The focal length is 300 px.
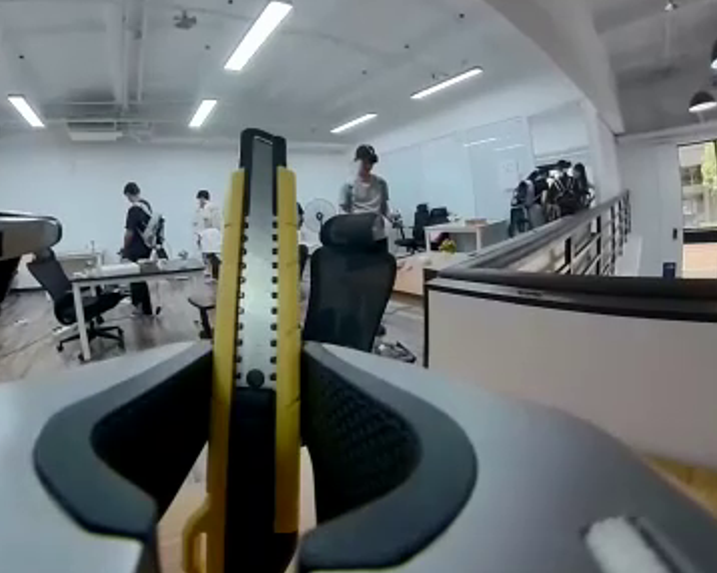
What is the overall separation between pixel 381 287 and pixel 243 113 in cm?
564.9

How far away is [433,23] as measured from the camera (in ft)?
11.180

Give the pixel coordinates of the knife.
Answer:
[249,299]

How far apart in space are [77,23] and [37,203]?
3.636 meters

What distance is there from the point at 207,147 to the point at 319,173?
249.4 cm

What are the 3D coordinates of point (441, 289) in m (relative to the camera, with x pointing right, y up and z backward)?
(0.194, -0.010, -0.746)

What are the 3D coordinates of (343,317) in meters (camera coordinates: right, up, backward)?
(-0.063, -0.136, -1.372)

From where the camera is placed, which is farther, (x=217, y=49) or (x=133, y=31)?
(x=217, y=49)

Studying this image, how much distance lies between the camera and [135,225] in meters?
3.119

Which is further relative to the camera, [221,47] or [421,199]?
[421,199]

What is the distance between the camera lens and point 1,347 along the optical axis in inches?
71.90

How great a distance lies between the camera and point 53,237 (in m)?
0.157

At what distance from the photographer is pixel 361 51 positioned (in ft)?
12.823

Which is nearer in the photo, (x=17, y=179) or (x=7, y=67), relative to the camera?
(x=7, y=67)

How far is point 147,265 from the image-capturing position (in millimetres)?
2364

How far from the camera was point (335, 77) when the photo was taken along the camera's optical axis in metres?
4.650

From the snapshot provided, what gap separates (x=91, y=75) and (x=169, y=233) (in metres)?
3.111

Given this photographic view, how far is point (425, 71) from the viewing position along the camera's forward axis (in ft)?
16.202
